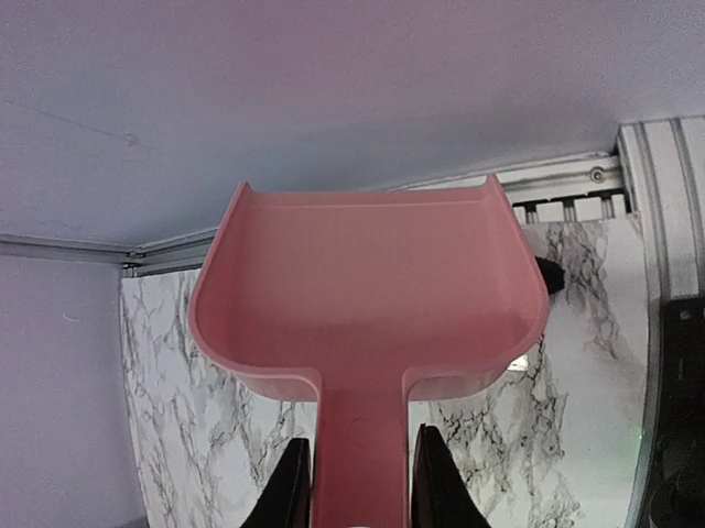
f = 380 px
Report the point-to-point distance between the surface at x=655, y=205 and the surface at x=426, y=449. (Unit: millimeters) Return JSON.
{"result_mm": 232}

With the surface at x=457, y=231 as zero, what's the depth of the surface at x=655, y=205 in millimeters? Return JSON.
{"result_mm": 30}

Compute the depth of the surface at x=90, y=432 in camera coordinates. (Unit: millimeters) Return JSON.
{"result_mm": 520}

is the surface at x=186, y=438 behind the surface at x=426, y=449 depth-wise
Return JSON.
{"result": true}

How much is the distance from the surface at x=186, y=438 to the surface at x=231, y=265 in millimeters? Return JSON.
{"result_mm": 410}

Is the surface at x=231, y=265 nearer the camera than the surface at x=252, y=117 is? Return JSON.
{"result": true}

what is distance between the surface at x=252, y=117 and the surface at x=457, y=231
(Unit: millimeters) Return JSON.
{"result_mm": 123}

